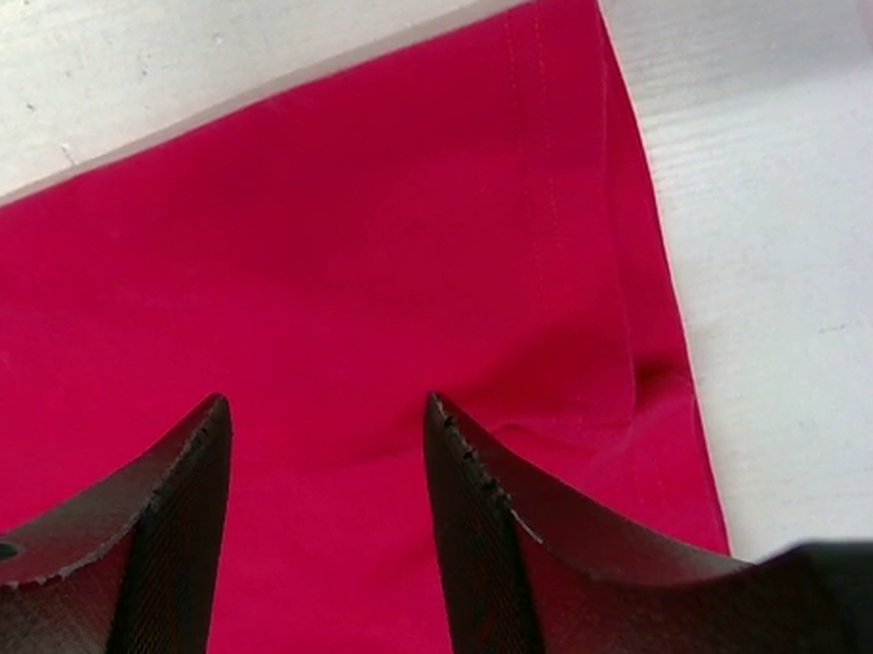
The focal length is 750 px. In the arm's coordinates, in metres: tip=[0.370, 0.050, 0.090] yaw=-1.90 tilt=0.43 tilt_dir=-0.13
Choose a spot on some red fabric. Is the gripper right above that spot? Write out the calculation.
Red fabric: at (424, 220)
Spot straight below the gripper: (355, 245)
Gap right in the picture ≈ 0.020 m
Gap up in the picture ≈ 0.009 m
Picture right, in the arm's axes = (cos(yaw), sin(yaw)) = (cos(-1.90), sin(-1.90)) = (-0.323, -0.946)
Picture up, in the arm's axes = (-sin(yaw), cos(yaw)) = (0.946, -0.323)
Move = gap right × picture right + gap up × picture up = 0.020 × (-0.323, -0.946) + 0.009 × (0.946, -0.323) = (0.002, -0.022) m
New position = tip + move = (0.370, 0.050) + (0.002, -0.022) = (0.372, 0.028) m
Length of the move = √(0.002² + (-0.022)²) = 0.022 m
Lined up (within 0.02 m)? 0.022 ≥ 0.02, so no
